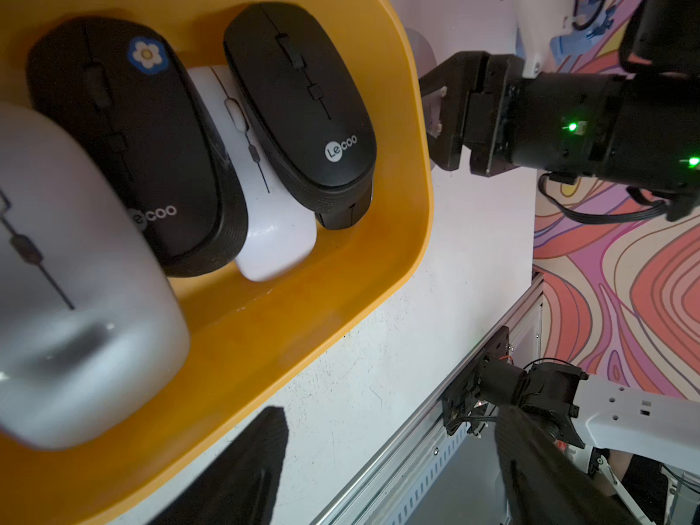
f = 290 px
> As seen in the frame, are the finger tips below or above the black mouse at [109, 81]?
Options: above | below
below
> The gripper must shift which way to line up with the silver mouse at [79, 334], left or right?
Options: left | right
left
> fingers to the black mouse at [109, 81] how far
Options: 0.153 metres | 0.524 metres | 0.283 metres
0.153 metres
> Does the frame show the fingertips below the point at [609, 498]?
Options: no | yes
no
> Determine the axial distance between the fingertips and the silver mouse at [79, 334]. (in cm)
1.1 centimetres
